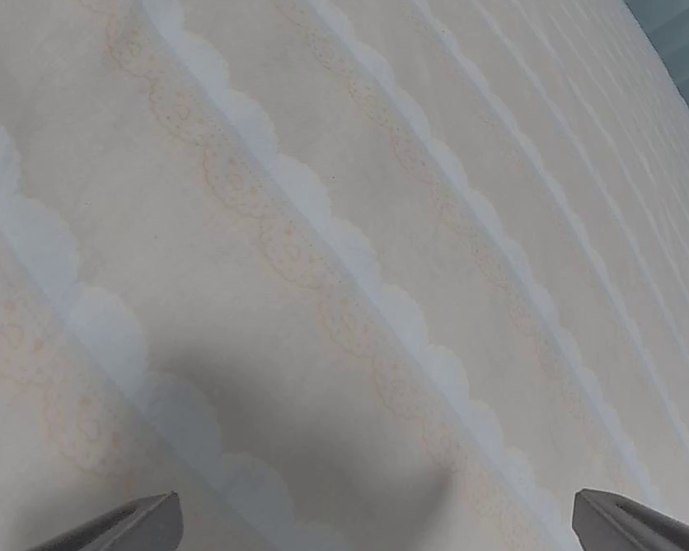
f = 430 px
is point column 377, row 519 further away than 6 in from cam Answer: no
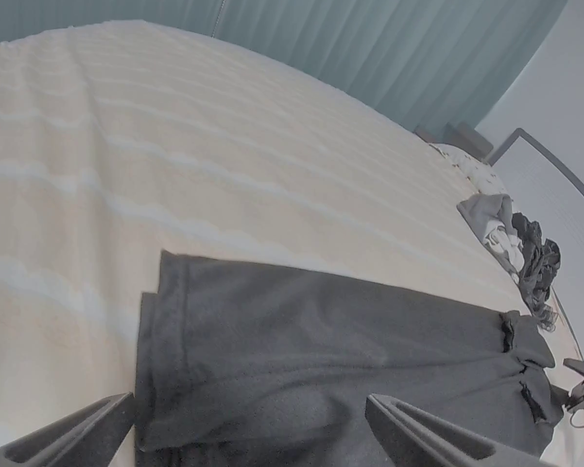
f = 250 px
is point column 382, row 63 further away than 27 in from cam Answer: yes
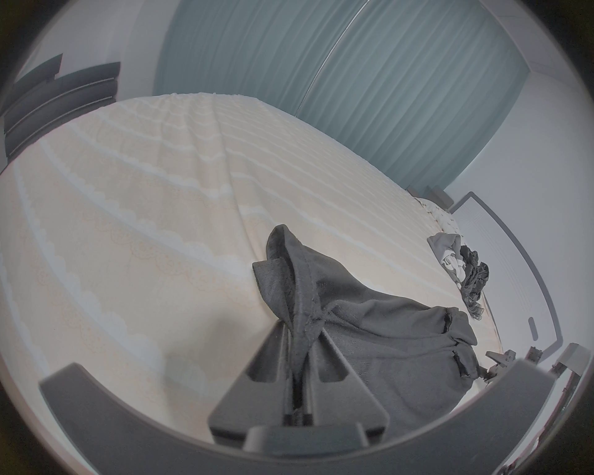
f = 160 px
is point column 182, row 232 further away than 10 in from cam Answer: no
